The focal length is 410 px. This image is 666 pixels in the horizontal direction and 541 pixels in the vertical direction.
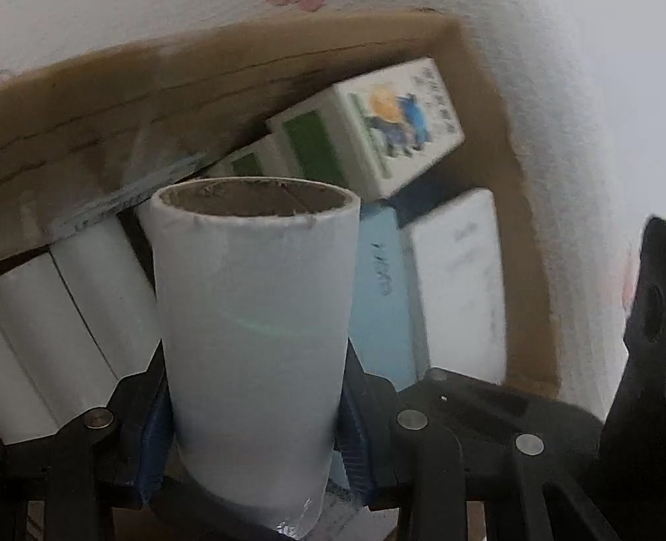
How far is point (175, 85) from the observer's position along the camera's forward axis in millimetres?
102

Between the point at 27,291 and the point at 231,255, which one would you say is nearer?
the point at 231,255

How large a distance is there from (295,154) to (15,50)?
223 millimetres

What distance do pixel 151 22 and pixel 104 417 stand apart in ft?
0.979

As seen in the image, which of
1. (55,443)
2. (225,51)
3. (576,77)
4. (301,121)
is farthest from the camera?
(576,77)

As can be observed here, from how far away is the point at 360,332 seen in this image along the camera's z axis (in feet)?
0.624

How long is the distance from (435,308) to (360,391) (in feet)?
0.401

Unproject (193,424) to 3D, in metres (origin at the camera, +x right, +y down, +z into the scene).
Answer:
(-0.032, 0.037, 0.087)

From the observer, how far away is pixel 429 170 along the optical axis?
217mm

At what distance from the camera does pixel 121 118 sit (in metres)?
0.102

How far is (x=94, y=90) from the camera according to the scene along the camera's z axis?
7.9 cm

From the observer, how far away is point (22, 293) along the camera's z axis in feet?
0.548

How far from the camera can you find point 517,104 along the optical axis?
0.635 feet

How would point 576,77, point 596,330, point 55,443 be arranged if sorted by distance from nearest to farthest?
1. point 55,443
2. point 576,77
3. point 596,330

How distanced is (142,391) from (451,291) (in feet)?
0.563

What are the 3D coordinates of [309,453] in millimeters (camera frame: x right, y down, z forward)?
(-4, 45, 94)

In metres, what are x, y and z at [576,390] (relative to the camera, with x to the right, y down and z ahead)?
(0.212, 0.104, 0.290)

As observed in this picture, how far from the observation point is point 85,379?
0.637 feet

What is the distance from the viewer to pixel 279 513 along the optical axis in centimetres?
9.8

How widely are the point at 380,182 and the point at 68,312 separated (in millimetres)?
176

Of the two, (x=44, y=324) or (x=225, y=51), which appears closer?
(x=225, y=51)

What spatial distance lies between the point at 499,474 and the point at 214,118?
149 mm
